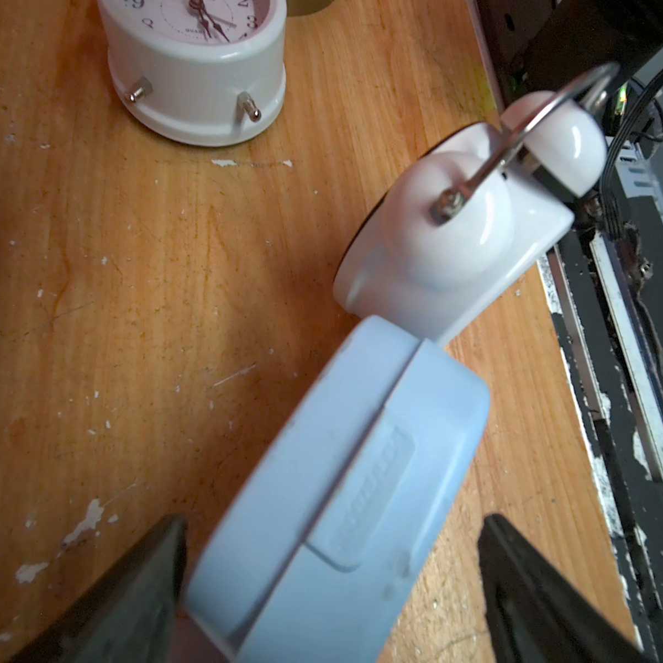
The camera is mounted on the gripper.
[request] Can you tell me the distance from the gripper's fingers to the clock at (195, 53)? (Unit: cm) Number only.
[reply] 17.5
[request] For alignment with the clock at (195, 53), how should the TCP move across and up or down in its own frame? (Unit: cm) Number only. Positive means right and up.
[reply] (-5.5, 11.1)
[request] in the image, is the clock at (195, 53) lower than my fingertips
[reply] no
